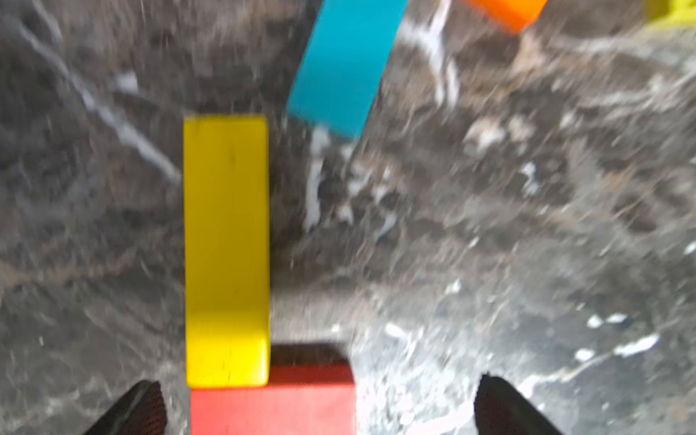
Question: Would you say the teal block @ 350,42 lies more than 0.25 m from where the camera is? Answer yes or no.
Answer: No.

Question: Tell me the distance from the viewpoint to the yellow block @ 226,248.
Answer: 0.135 m.

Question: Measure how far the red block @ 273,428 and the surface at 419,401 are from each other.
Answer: 0.059 m.

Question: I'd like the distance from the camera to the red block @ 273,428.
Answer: 0.143 m.

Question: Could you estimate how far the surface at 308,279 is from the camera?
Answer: 0.155 m.

